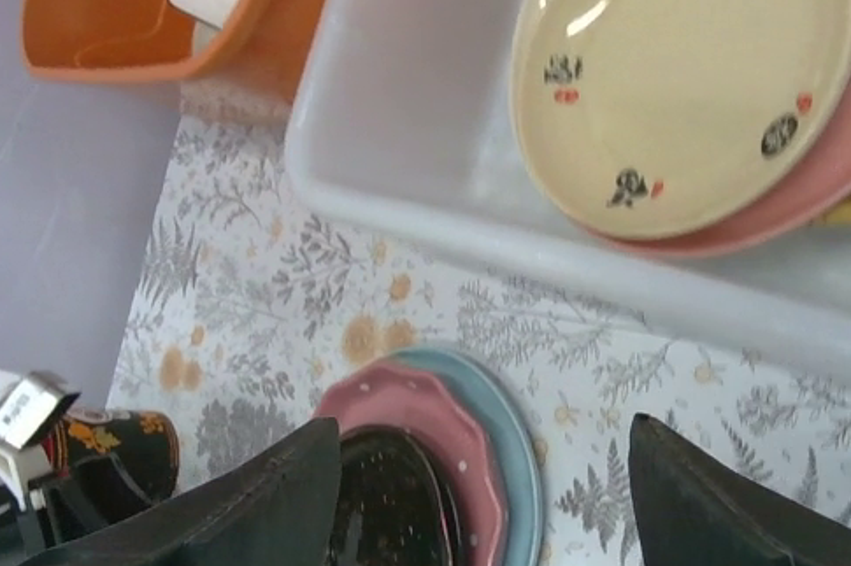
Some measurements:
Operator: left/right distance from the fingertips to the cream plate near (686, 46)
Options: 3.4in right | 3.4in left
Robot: 3.4in right
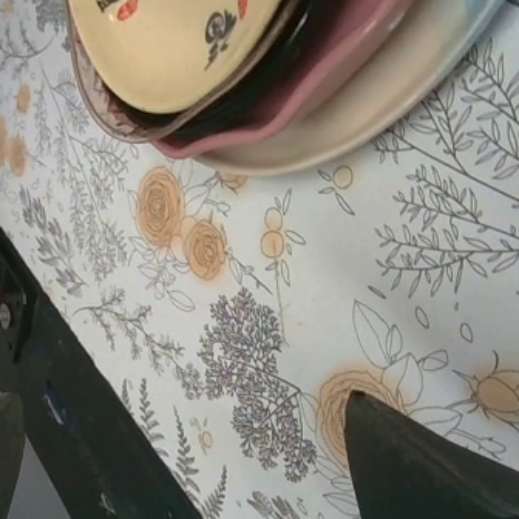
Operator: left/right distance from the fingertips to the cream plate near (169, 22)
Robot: 0.3in left.
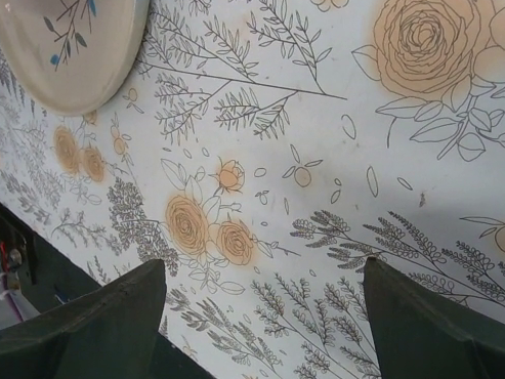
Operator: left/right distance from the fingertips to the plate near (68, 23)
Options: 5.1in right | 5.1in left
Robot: 5.1in left
